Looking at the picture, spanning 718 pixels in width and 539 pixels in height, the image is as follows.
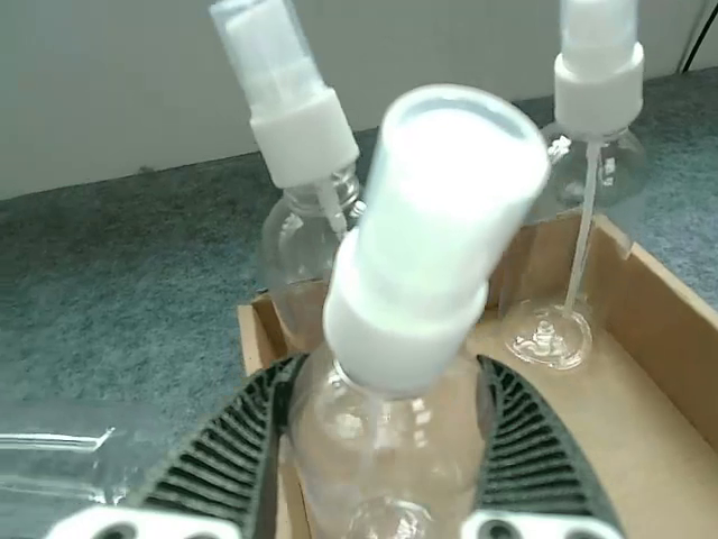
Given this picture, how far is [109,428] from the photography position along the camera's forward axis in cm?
20.4

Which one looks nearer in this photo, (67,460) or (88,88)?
(67,460)

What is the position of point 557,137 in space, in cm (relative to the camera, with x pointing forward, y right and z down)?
(15.8, 5.7, -4.1)

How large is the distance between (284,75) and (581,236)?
111mm

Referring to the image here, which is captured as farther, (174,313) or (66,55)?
(66,55)

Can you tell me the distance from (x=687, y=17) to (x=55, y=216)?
467mm

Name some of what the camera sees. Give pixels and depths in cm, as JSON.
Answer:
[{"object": "open brown cardboard box", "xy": [661, 327], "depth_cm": 18.7}, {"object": "corner bottle", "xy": [301, 241], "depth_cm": 14.0}]

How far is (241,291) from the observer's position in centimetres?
25.7

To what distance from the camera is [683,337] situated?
178 millimetres

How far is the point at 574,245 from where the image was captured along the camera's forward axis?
0.176 m

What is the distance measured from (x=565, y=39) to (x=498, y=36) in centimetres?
24.3

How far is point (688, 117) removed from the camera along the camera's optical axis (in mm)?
354

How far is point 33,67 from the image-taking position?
0.975 feet

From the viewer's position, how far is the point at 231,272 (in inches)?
10.56

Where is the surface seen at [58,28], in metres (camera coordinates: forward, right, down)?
(0.287, -0.178, -0.138)

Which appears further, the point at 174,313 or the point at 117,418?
the point at 174,313

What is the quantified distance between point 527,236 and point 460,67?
0.739ft

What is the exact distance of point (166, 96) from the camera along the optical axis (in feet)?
1.068
